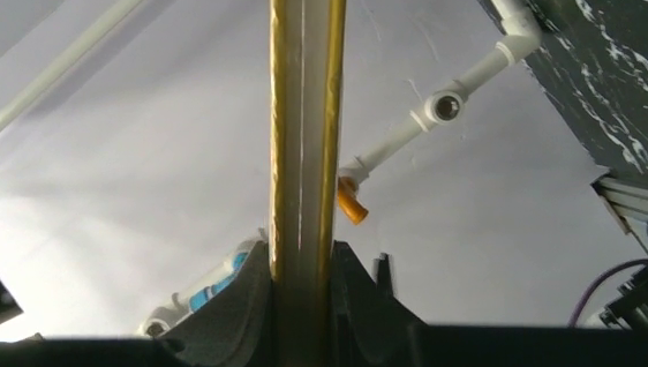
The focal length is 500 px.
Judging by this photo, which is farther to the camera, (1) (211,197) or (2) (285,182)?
(1) (211,197)

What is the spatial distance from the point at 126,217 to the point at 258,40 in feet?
1.22

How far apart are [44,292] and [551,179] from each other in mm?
883

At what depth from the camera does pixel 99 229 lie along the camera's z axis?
2.806 feet

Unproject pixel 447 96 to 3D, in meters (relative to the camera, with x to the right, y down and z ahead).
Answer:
(0.139, -0.098, 0.568)

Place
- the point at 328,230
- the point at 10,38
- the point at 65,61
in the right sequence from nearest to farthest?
the point at 328,230
the point at 65,61
the point at 10,38

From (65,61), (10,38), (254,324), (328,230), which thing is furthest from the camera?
(10,38)

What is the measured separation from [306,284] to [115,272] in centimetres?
85.0

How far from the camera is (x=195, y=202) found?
82.8 cm

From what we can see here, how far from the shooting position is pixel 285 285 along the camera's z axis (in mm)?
107

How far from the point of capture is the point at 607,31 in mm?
462

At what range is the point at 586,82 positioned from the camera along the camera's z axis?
0.57 meters

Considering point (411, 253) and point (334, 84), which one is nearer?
point (334, 84)

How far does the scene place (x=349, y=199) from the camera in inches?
19.88

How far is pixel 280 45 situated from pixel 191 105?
2.469 ft

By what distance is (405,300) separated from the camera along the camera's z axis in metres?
0.81

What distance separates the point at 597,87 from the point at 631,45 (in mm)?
119

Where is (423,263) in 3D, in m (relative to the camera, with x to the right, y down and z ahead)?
(0.157, 0.127, 0.798)

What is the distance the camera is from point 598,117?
1.974 feet

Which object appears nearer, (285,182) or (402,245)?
(285,182)

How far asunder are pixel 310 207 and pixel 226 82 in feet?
2.40

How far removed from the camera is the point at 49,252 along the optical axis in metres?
0.87

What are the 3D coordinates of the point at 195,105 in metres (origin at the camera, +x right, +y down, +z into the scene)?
(-0.210, -0.126, 0.808)
